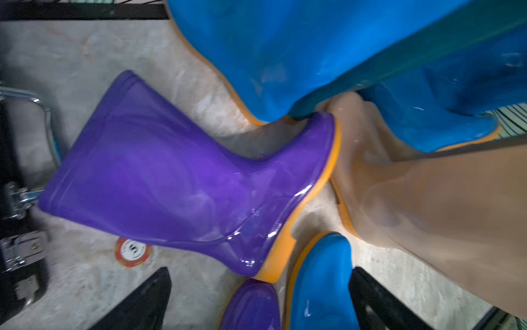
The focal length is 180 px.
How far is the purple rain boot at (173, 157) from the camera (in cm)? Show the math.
Real size: about 26.9 cm
Edges: (83, 129), (308, 201)
Size in the image = sqrt((308 - 83)^2 + (201 - 129)^2) = 236 px
Distance = focal length * real size / size in the image = 180 * 26.9 / 236 = 20.5 cm
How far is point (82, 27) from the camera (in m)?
0.24
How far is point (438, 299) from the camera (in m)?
0.39
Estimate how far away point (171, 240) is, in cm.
21.8
